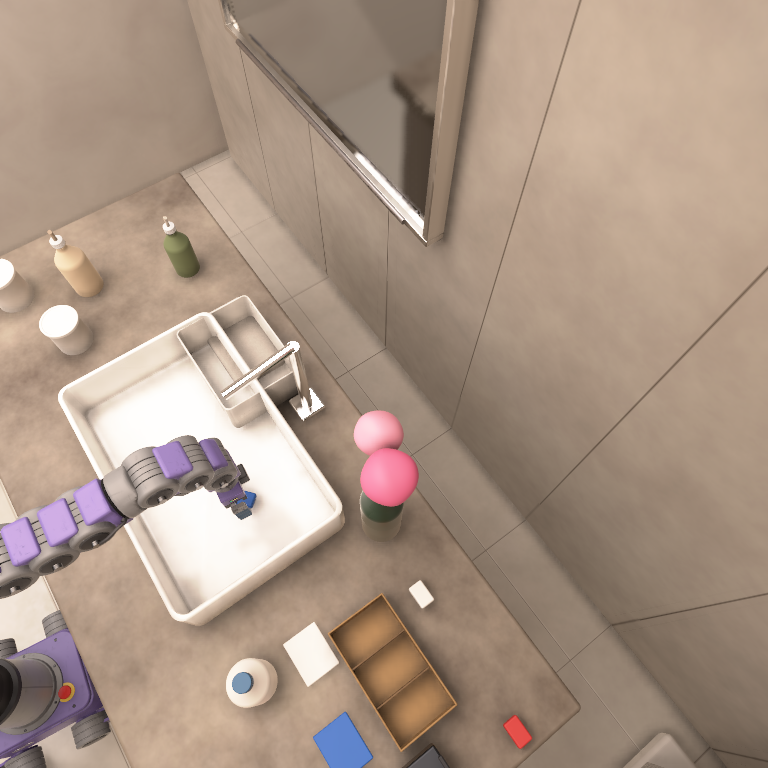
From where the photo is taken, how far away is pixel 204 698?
4.034 ft

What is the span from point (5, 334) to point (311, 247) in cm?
136.6

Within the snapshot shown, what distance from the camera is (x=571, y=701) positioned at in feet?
4.052

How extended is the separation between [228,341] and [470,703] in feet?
3.154

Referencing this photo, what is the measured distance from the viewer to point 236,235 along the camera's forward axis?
110.91 inches

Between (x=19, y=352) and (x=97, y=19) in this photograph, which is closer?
(x=19, y=352)

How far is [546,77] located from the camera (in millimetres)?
1007

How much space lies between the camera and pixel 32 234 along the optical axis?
108.51 inches

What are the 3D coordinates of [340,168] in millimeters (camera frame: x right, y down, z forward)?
(-140, -695, 1936)

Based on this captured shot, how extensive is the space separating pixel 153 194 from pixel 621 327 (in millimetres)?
1400

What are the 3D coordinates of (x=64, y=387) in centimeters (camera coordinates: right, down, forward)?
(-73.8, 0.8, 138.8)

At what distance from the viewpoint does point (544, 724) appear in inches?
47.89

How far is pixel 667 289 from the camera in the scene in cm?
103.3

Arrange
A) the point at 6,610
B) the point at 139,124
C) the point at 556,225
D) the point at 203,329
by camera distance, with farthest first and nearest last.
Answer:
the point at 139,124
the point at 6,610
the point at 203,329
the point at 556,225

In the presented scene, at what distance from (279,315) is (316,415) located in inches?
12.42

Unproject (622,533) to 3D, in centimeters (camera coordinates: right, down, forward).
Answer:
(65.5, 41.0, 164.9)

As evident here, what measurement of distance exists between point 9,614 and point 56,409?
105.5 cm

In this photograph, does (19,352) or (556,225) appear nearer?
(556,225)

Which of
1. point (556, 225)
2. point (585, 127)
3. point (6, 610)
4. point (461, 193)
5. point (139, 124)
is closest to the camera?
point (585, 127)

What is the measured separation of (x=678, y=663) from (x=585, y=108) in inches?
63.64

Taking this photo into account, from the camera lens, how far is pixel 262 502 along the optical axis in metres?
1.400

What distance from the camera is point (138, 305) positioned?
1.640m

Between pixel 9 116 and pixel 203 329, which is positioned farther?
pixel 9 116
